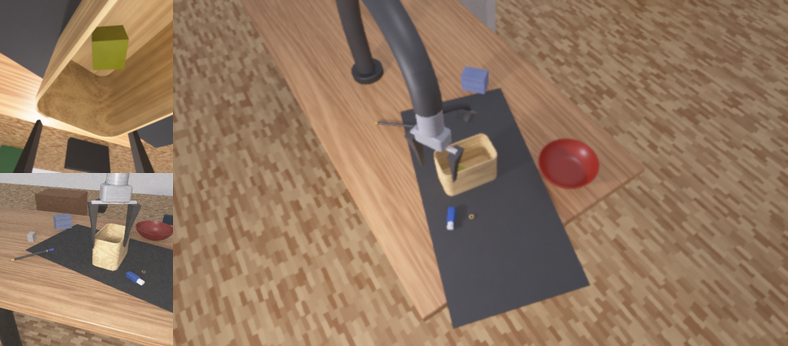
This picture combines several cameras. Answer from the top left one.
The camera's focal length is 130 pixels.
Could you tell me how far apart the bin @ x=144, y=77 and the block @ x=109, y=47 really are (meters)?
0.042
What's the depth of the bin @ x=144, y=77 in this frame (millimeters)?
118
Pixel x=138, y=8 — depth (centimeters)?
11.5
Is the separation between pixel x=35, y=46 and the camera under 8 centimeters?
No.
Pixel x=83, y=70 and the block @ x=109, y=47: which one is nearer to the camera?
block @ x=109, y=47
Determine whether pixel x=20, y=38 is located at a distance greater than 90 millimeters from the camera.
Yes.
